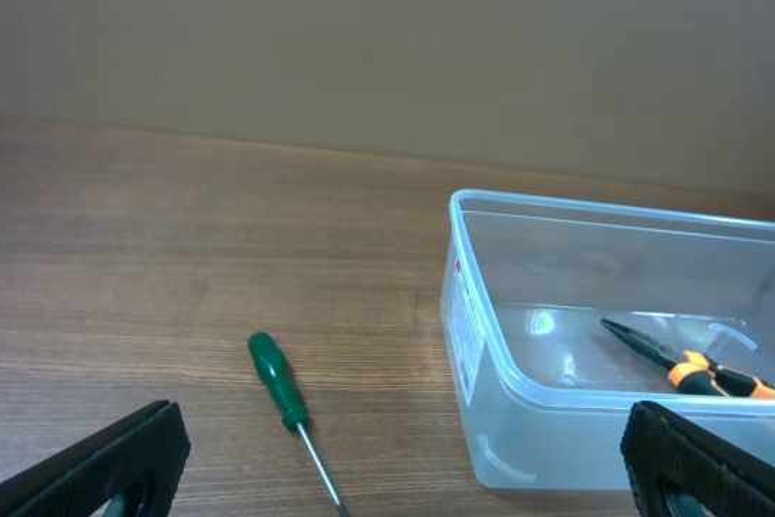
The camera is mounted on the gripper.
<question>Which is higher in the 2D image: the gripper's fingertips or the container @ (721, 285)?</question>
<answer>In the 2D image, the container @ (721, 285) appears higher than the gripper's fingertips.</answer>
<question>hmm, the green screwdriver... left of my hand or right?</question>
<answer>The answer is left.</answer>
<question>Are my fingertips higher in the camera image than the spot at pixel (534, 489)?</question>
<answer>Yes.</answer>
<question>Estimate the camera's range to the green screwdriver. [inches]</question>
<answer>Maybe 11.2 in.</answer>
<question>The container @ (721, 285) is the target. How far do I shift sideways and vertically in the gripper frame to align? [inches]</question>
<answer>It's 10.7 in right and 4.9 in down.</answer>
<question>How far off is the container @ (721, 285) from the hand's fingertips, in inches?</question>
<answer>The fingertips are 16.2 in from the container.</answer>
